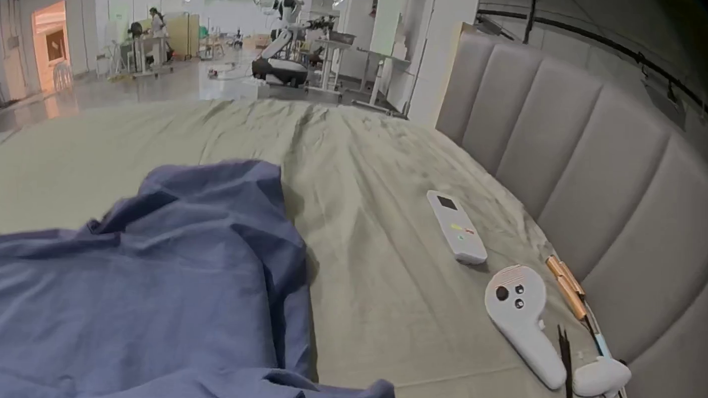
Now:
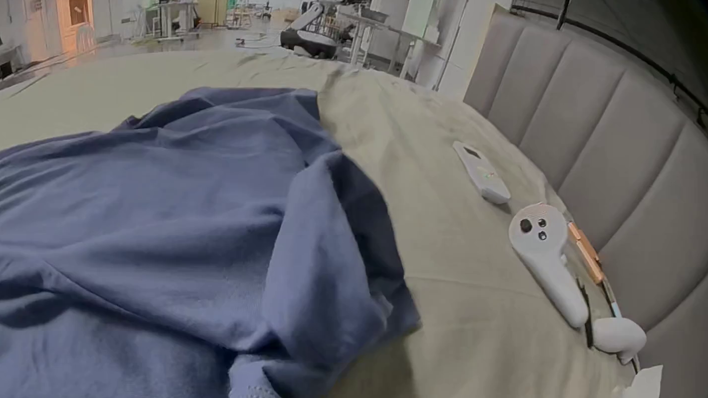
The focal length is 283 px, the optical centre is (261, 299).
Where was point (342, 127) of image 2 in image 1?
[309, 199]
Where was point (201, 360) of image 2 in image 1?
out of view
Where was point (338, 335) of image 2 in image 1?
out of view
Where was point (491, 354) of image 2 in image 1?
out of view
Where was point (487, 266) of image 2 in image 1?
[460, 352]
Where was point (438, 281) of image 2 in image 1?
[403, 387]
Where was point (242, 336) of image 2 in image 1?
out of view
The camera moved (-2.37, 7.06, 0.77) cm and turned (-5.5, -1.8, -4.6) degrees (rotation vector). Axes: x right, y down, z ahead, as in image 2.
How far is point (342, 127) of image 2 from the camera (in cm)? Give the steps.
In image 1: (309, 199)
Lens distortion: too large to triangulate
Depth ≈ 30.3 cm
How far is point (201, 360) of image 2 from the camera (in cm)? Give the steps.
In image 1: out of view, so can't triangulate
Depth ≈ 12.6 cm
